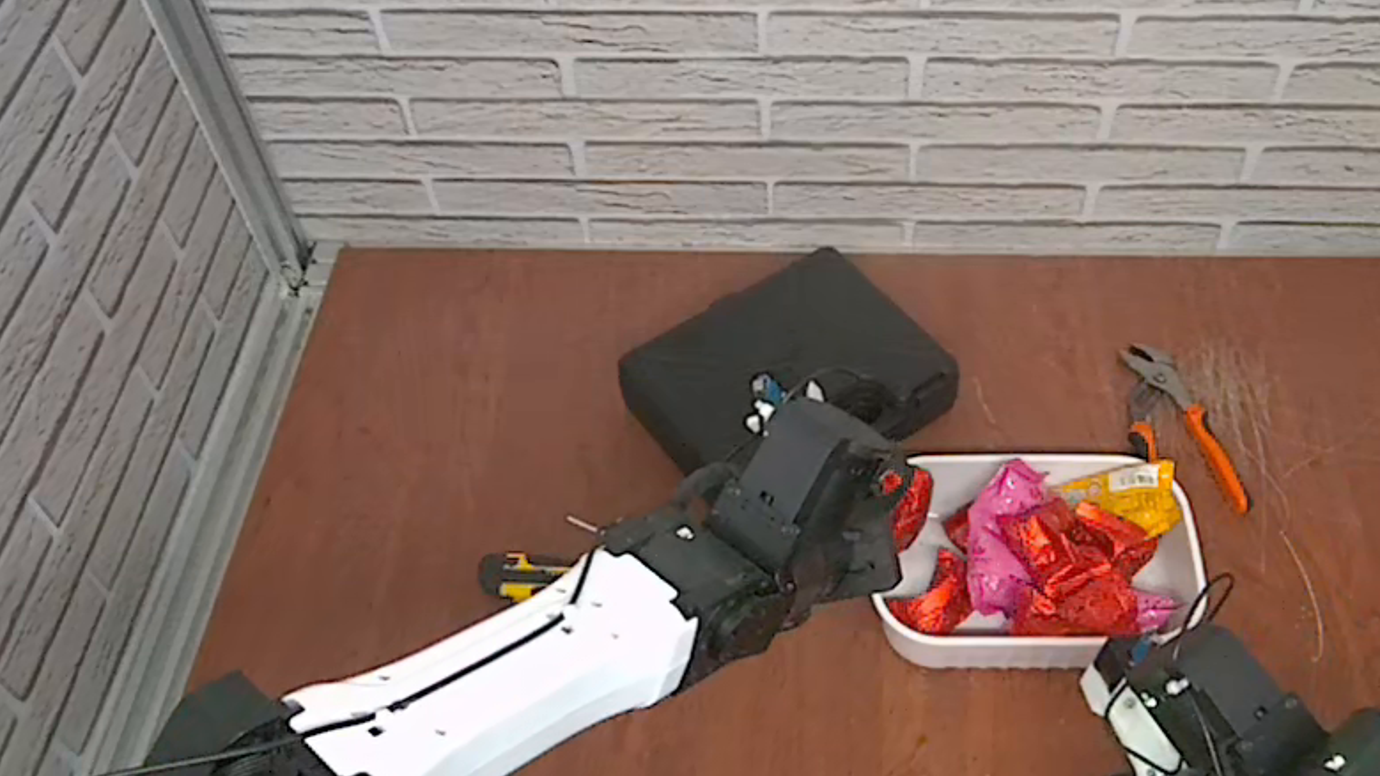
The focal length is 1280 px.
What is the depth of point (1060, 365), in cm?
115.6
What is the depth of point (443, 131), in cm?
116.2
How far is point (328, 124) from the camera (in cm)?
116.0
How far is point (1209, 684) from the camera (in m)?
0.672
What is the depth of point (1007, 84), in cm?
112.6
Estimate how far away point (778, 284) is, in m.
1.146
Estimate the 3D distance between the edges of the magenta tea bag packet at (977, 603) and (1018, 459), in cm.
11.4
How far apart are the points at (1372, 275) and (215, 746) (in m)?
1.099
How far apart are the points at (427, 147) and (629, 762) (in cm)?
59.9
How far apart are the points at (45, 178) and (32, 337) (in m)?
0.111
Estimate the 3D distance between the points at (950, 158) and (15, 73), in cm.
73.1
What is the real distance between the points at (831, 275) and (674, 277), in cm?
16.1
